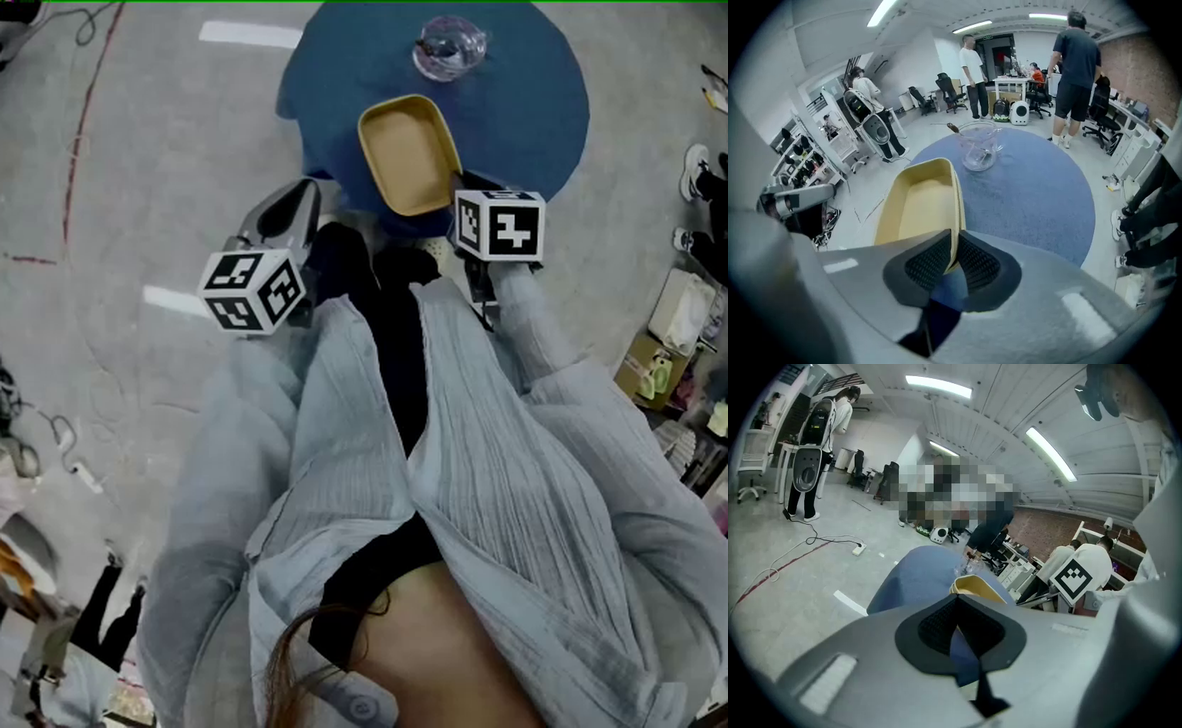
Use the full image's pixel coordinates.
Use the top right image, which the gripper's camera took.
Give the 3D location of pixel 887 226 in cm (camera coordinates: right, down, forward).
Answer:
(-10.0, 7.0, 13.5)

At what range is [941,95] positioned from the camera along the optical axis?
281.6 centimetres

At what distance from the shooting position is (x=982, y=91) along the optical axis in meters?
1.597

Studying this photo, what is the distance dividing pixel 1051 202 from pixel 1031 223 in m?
0.061

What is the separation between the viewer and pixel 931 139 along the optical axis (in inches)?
75.92

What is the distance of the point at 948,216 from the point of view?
147 millimetres

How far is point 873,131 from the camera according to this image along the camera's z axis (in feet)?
4.247

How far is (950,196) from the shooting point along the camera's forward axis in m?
0.160

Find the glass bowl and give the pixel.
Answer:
[979,150]

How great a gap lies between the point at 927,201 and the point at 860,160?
2.765 meters

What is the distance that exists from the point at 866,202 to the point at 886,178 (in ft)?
1.437

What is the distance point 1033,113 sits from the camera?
1804mm

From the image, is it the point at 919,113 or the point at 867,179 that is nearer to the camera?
the point at 867,179

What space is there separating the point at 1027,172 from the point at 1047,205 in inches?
3.32

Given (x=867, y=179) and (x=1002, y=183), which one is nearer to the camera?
(x=1002, y=183)

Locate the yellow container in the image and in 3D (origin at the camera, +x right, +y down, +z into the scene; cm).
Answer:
[917,205], at (-6.1, 4.2, 16.7)

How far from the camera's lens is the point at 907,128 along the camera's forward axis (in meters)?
2.728

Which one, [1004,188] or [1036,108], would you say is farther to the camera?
[1036,108]

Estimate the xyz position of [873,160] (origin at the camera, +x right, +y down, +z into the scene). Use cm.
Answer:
(-174.4, -39.3, 196.0)
